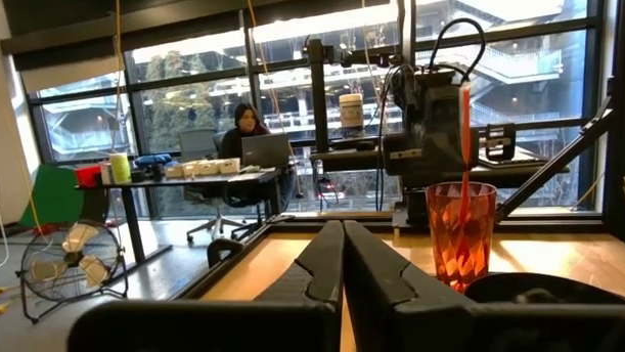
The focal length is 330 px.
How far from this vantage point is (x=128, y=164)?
2.608m

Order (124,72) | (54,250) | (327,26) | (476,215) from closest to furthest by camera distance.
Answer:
1. (476,215)
2. (54,250)
3. (327,26)
4. (124,72)

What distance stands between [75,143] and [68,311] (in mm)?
2600

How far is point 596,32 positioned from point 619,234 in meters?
2.918

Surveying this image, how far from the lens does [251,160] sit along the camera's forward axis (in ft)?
8.094

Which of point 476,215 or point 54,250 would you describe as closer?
point 476,215

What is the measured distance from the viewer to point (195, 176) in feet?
7.978

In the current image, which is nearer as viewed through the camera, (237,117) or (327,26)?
(237,117)

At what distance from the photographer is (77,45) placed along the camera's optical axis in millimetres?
3880

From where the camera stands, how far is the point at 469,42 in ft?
9.724

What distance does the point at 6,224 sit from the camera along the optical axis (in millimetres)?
3945

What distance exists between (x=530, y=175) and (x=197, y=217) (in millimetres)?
3470

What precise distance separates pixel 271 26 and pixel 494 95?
7.389ft

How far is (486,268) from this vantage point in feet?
1.496

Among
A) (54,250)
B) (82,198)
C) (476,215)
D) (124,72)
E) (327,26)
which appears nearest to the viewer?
(476,215)

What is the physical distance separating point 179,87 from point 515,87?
339.9cm

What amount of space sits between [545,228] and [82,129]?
15.817 feet

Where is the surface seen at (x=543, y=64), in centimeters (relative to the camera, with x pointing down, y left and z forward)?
(-95.5, -199.1, 284.7)

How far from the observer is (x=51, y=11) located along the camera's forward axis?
12.641ft

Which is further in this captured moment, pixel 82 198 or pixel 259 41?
pixel 259 41

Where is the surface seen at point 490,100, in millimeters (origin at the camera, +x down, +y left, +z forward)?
(-683, -1618, 3011)

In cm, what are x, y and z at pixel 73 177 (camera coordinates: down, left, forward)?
(1.5, 213.5, 290.8)

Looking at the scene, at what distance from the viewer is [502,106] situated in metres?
2.991
